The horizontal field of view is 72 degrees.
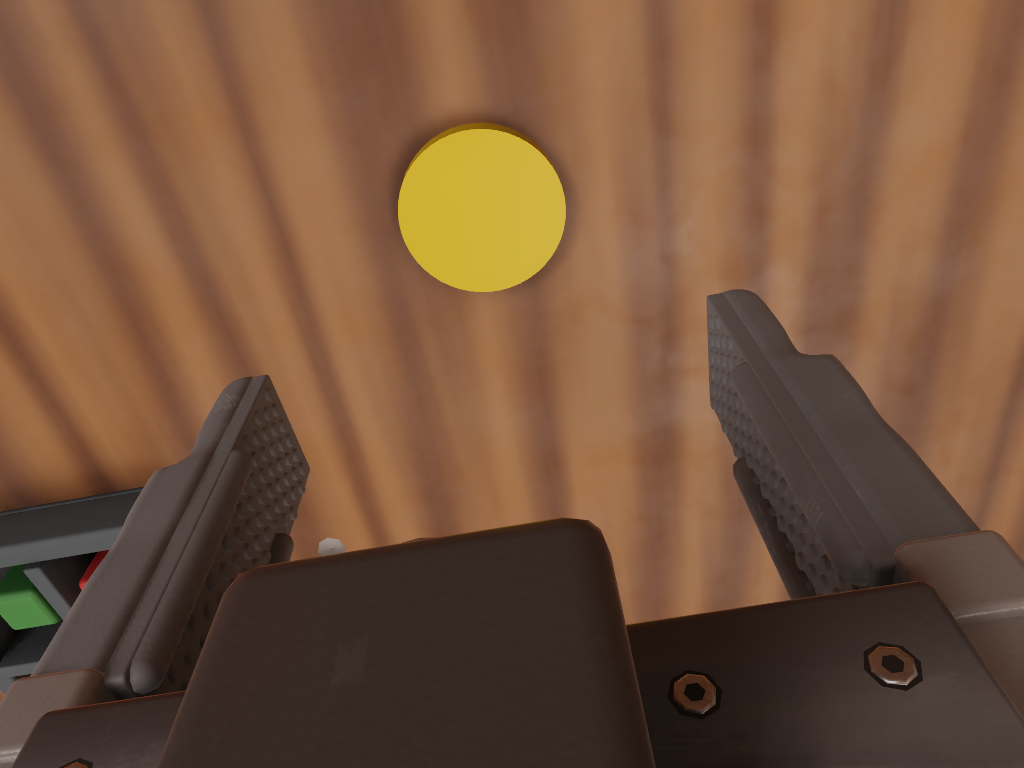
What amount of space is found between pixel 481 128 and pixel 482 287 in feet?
0.191

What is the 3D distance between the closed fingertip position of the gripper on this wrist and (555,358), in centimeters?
14.1

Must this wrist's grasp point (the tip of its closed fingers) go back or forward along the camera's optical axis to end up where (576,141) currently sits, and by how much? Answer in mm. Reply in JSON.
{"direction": "forward", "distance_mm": 90}

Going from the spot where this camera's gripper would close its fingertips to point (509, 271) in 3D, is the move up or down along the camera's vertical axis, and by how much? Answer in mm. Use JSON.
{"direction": "up", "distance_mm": 43}

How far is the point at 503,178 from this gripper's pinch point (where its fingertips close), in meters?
0.113

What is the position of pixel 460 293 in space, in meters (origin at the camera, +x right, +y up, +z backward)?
(-0.020, 0.036, -0.278)

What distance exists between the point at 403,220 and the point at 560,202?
5.6cm

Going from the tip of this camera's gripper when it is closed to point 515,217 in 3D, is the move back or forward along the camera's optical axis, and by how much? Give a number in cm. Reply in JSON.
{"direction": "forward", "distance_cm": 9.5}

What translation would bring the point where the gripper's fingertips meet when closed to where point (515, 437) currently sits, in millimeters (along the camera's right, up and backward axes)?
(5, -23, -160)

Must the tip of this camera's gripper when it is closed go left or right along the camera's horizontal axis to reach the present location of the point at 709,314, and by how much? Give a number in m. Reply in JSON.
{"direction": "right", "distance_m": 0.045}

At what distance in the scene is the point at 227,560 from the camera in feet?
0.401

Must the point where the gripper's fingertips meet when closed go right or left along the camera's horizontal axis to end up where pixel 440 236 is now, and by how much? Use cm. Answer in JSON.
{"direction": "left", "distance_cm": 2.2}

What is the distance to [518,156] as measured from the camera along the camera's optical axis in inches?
9.51

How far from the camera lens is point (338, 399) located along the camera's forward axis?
30.3cm

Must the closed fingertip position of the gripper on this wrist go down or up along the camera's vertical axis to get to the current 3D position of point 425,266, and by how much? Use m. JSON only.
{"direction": "up", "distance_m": 0.044}

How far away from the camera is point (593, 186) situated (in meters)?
0.258

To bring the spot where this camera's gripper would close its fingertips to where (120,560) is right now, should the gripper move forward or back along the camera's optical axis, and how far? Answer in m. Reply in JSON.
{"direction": "back", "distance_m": 0.049}

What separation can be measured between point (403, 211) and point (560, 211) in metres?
0.056

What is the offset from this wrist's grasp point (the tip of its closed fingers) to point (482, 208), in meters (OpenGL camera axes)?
(-0.007, 0.063, -0.093)

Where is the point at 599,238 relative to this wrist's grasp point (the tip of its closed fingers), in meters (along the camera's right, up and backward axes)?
(0.037, 0.056, -0.110)
